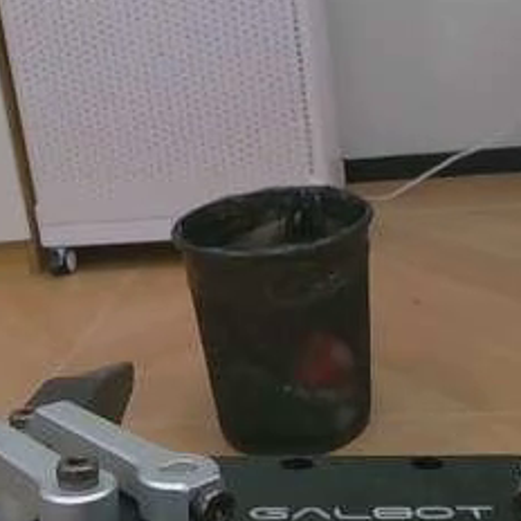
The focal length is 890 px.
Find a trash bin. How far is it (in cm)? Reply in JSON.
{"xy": [277, 259], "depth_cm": 91.4}
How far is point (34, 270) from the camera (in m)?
1.699
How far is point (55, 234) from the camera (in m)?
1.669
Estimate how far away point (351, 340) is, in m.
1.014
